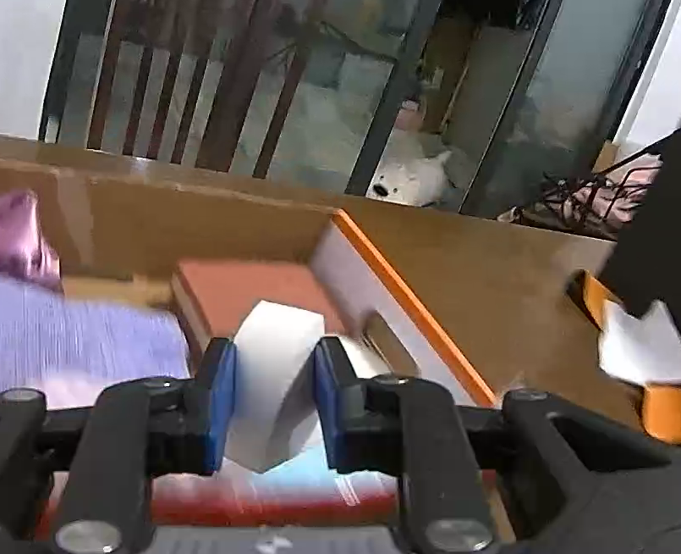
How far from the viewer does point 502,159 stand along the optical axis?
2.637 meters

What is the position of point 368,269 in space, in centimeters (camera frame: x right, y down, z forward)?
(1.8, -0.4, 39.9)

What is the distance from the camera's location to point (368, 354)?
37.5 cm

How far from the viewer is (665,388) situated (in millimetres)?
509

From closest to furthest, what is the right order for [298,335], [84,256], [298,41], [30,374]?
[298,335] → [30,374] → [84,256] → [298,41]

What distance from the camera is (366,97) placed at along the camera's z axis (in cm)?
226.6

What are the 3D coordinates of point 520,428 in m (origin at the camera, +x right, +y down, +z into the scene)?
(0.027, 0.023, 0.092)

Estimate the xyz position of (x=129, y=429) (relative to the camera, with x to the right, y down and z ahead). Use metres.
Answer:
(-0.029, 0.022, 0.084)

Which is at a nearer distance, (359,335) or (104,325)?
(104,325)

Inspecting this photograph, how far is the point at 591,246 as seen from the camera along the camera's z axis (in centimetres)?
82.6

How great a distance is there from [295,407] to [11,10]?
1.790 metres

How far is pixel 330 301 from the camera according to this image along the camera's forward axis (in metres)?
0.408

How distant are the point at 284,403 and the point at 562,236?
0.743 meters

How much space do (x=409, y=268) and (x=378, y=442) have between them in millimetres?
474

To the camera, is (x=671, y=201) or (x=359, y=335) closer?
(x=359, y=335)

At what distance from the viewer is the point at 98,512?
6.5 centimetres

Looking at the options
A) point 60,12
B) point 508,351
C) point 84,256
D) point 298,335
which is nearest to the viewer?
point 298,335

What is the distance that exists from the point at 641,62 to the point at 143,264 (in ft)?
8.904

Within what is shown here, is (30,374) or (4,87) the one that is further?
(4,87)

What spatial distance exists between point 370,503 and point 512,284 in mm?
429

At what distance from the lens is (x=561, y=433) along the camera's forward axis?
0.093 metres

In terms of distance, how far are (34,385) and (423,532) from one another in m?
0.213

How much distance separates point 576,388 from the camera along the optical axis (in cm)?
49.5
